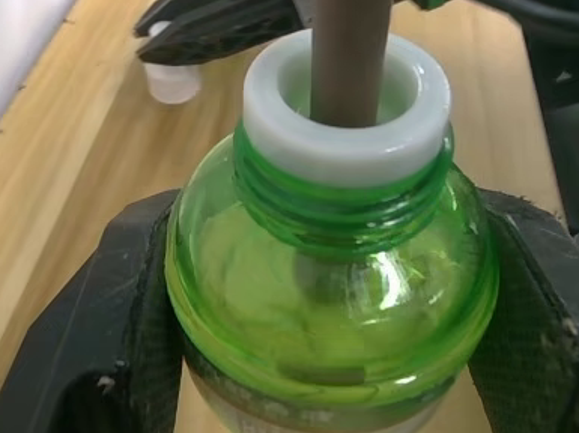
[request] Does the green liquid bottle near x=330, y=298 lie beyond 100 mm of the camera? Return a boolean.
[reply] False
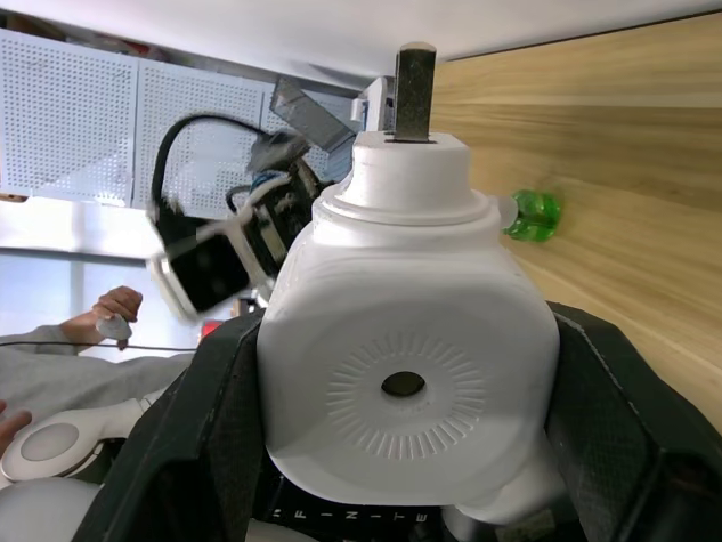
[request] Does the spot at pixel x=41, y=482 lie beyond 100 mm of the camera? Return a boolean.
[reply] True
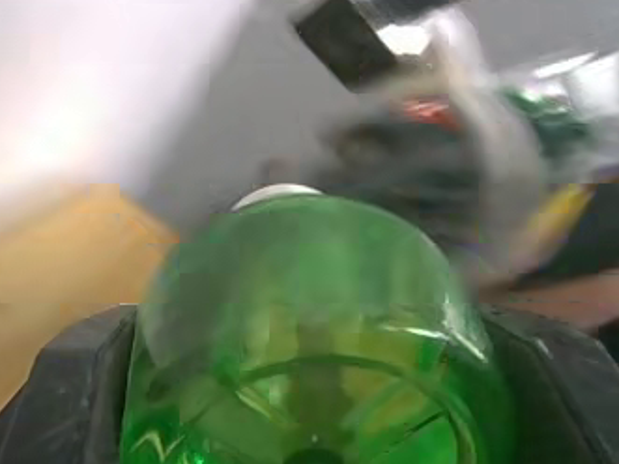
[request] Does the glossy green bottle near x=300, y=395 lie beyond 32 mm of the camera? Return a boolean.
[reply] True
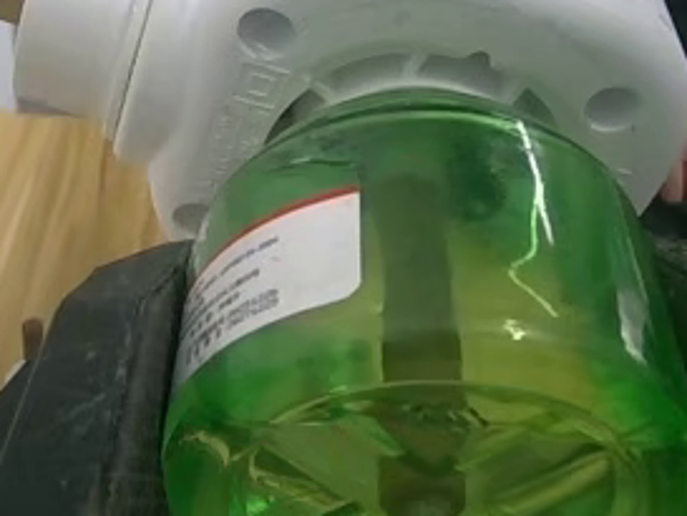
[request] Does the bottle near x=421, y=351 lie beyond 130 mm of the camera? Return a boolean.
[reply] False
